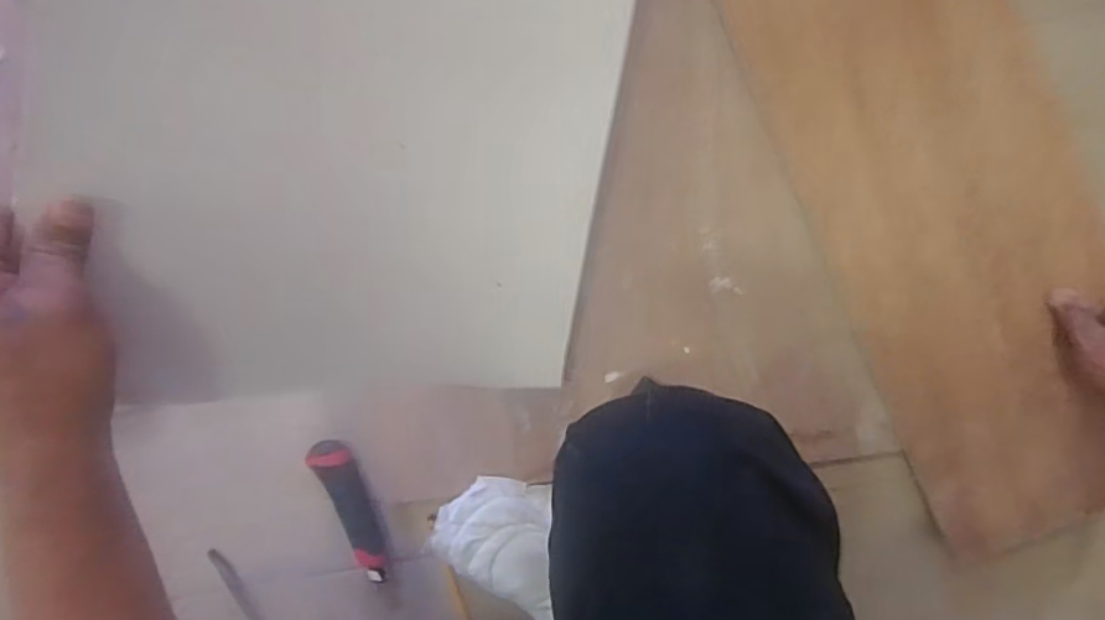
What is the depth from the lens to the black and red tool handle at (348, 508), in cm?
71.2
